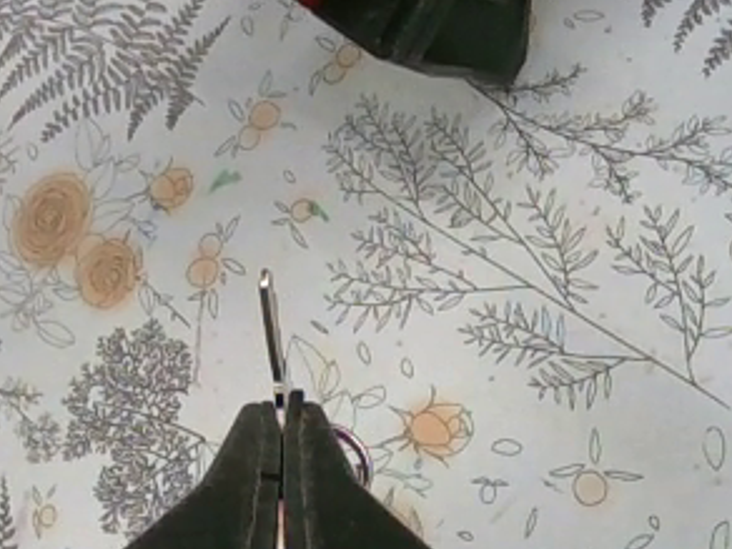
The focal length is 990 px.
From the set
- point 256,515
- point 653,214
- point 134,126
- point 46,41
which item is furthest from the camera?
point 46,41

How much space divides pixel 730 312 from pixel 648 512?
0.06 m

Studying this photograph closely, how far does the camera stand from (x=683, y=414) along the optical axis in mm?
266

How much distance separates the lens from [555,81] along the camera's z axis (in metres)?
0.31

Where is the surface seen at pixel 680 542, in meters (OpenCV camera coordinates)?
(0.080, 0.069, 0.256)

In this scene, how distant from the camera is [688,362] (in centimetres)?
26.9

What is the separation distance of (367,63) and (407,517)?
0.507 ft

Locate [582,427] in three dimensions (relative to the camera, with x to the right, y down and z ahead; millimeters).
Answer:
(59, 42, 275)

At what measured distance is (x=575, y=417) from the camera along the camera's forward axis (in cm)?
27.6

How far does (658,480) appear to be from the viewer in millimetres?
263

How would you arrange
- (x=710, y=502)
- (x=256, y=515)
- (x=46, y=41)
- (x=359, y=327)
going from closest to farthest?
(x=256, y=515) → (x=710, y=502) → (x=359, y=327) → (x=46, y=41)

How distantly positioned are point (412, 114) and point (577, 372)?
10.4 centimetres

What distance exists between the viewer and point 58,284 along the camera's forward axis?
1.213ft

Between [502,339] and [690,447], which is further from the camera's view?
[502,339]

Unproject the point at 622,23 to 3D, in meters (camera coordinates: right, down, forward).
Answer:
(0.078, -0.077, 0.309)

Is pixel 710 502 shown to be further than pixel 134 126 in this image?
No

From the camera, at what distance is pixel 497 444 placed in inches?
11.12

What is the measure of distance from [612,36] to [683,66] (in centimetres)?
2.4

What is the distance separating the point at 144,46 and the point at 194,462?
0.562ft

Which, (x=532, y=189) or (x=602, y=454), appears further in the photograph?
(x=532, y=189)

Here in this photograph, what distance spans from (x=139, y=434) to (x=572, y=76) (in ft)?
0.60

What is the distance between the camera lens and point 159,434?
330mm

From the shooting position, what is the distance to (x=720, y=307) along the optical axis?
0.888 ft
